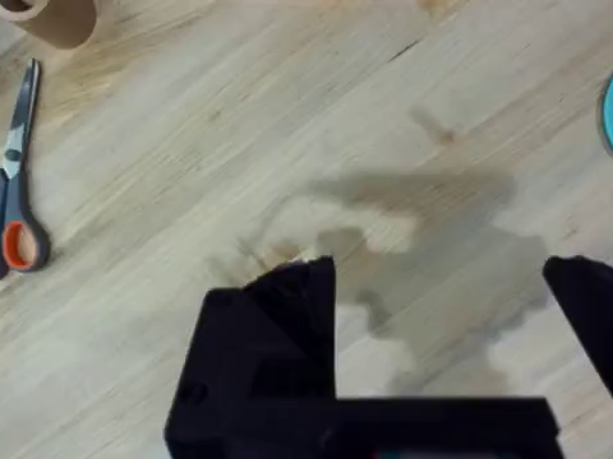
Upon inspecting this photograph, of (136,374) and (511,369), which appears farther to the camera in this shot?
(136,374)

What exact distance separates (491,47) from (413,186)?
135mm

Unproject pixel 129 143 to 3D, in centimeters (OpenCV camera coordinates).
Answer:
(-16.2, -7.9, 44.0)

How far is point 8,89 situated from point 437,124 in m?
0.402

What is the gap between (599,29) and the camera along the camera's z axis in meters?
0.375

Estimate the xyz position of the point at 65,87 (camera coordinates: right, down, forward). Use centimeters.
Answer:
(-22.4, -13.3, 45.1)

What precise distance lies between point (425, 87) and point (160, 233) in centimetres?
27.1

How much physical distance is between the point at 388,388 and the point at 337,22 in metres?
0.324

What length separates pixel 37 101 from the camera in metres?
0.456

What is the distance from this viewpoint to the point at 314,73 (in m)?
0.414

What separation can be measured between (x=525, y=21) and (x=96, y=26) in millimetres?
386

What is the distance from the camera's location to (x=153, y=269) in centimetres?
43.4

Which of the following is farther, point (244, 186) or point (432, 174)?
point (244, 186)

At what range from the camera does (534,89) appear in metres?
0.383

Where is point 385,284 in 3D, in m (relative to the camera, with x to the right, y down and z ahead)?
(0.069, 0.048, 0.401)

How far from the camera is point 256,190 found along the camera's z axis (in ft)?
1.379

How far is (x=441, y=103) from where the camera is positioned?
395 mm

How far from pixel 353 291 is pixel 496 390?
0.484 ft

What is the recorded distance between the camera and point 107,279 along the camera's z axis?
441 mm

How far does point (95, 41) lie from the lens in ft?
1.468

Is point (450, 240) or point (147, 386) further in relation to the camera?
point (147, 386)
